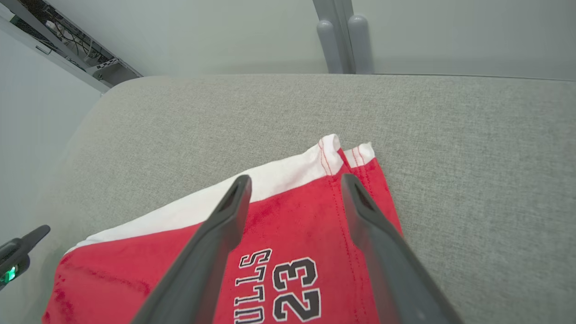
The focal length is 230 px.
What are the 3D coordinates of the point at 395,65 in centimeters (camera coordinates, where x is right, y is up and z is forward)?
(24.6, 21.9, 52.0)

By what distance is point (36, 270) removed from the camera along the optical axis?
0.292m

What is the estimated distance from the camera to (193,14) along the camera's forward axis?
1.962 ft

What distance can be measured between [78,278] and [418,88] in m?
0.363

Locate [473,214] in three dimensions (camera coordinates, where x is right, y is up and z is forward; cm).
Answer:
(12.3, -3.4, 14.8)

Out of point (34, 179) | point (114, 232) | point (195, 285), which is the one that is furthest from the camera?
point (34, 179)

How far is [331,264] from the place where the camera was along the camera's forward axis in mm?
157

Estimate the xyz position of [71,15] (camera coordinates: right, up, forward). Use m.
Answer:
(-0.808, 0.546, 0.799)

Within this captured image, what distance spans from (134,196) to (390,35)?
52.6 centimetres

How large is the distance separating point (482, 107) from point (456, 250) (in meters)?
0.120

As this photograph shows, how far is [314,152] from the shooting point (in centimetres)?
20.3

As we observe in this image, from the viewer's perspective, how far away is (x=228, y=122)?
0.889 feet

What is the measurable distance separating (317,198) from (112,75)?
1.294m

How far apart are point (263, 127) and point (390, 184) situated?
13.9cm

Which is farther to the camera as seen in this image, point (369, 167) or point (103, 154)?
point (103, 154)

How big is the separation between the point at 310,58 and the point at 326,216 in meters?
0.525

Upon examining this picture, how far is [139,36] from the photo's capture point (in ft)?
2.554

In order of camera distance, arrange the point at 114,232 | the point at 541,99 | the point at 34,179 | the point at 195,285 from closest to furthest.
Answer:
the point at 195,285
the point at 541,99
the point at 114,232
the point at 34,179

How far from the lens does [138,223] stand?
0.765 feet

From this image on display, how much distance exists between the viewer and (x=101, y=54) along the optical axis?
3.363 feet

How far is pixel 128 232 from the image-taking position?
0.230 m

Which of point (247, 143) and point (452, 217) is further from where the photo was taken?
point (247, 143)

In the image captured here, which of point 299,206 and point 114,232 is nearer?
point 299,206
